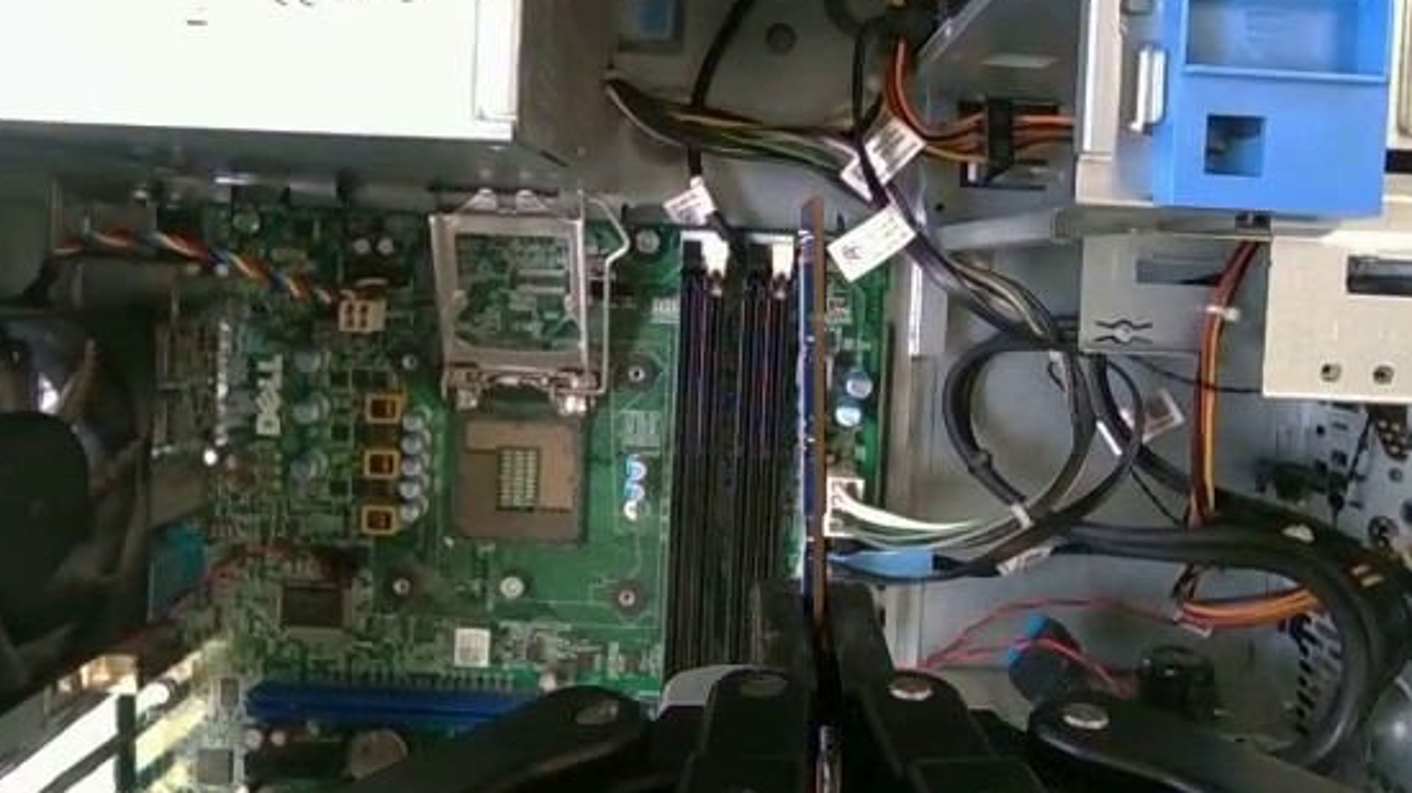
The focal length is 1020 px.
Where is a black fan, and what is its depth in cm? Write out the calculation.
Location: (32, 506)
Edge pixels: (32, 316), (32, 686)
Span in the image = 686 - 316 = 370 px
Actual span ≈ 8.9 cm
Distance = focal length * actual span / span in the image = 1020 * 8.9 / 370 = 24.5 cm
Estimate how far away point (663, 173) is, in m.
0.339
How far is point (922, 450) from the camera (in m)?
0.347
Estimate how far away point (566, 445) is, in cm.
33.2
